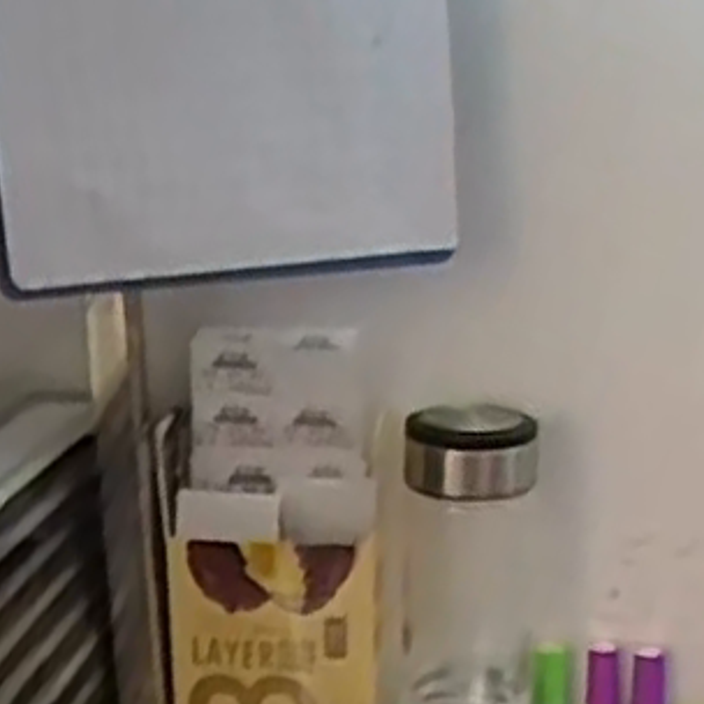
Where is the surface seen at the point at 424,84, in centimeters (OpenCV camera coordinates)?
(3.5, -12.5, 68.1)

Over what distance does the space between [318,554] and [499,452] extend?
0.361ft

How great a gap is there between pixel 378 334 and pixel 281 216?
85 millimetres

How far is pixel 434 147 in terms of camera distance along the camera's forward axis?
68.6cm

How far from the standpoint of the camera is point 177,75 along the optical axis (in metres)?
0.65

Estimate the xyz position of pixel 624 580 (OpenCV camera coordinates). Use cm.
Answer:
(14.8, 12.4, 76.3)

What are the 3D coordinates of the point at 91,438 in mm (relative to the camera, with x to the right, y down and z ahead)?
(-125, 42, 699)

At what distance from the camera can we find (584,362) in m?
0.73

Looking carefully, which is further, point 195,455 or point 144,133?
point 195,455

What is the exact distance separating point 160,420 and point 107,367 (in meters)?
0.05

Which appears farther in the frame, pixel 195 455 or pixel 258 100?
pixel 195 455

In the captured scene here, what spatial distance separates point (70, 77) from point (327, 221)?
0.429 ft

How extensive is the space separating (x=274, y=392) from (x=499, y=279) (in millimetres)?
130

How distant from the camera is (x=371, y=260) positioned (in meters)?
0.68

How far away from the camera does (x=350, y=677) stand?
0.74 m

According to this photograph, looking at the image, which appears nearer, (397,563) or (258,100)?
(258,100)

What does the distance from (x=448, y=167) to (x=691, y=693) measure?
12.77 inches

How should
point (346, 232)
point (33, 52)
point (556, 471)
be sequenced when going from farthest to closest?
1. point (556, 471)
2. point (346, 232)
3. point (33, 52)

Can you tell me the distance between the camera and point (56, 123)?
2.036 feet

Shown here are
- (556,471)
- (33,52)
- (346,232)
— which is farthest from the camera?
(556,471)

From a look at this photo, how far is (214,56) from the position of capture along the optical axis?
0.65m

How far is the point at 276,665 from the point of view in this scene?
0.74 meters

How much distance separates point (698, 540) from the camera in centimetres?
75.1
